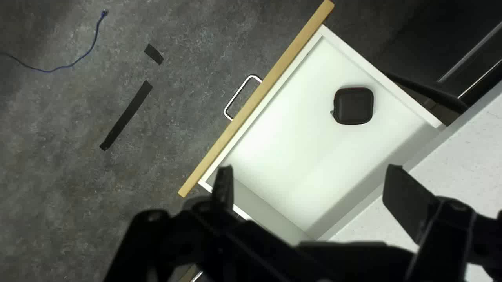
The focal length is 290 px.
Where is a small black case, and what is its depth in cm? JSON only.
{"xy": [353, 106], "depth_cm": 56.1}
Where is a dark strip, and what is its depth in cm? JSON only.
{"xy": [126, 116], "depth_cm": 149.4}
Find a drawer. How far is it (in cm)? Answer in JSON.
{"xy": [298, 149], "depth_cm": 63.3}
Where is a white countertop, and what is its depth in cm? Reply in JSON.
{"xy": [466, 164], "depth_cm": 45.1}
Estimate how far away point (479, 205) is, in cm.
46.8
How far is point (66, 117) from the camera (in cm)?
155.8
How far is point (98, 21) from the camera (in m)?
1.36
